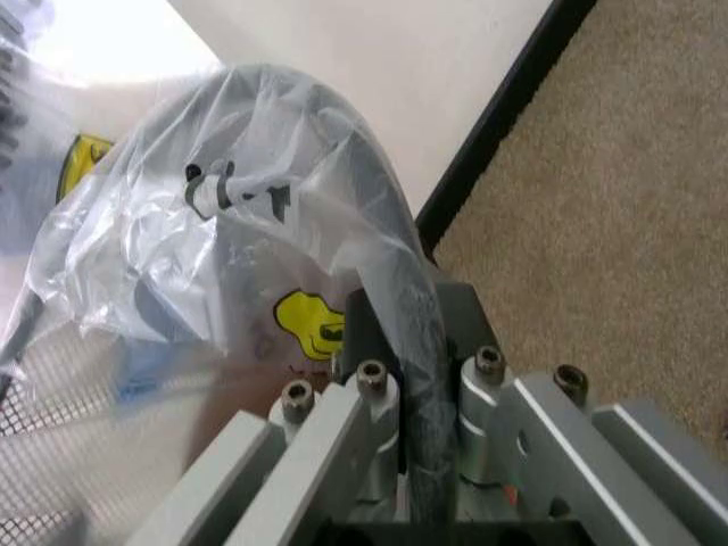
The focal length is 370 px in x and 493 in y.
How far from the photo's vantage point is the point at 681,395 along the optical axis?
11.78 inches

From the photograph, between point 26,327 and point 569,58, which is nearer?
point 26,327

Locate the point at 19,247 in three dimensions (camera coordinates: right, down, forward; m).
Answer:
(-0.279, -0.016, 0.305)

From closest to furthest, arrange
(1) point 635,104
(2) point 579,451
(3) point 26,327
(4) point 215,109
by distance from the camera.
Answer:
(2) point 579,451 → (4) point 215,109 → (3) point 26,327 → (1) point 635,104

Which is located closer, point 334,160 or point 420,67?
point 334,160

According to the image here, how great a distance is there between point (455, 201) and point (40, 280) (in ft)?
1.40

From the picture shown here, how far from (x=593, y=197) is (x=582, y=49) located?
0.482 feet

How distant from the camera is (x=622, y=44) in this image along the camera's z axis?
1.327ft

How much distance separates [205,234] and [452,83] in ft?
1.20

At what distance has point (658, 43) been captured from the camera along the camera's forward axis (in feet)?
1.25

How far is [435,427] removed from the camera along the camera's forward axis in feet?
0.31

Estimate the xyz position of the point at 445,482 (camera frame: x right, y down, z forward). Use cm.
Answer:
(2.2, 4.0, 9.5)

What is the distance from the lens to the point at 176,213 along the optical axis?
0.464 ft

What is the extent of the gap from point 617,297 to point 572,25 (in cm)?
25.7

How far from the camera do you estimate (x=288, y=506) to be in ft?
0.19

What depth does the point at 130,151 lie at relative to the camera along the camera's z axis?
0.493ft

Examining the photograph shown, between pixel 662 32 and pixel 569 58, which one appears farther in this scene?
pixel 569 58

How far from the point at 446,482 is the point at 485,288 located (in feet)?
1.22

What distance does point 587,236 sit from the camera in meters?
0.38

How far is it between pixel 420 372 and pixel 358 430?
0.03 meters

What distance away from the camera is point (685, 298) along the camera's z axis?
313 mm

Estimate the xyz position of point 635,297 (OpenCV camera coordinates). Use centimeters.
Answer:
(25.5, 1.6, 33.8)

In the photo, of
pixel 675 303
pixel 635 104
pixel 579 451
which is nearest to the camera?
pixel 579 451
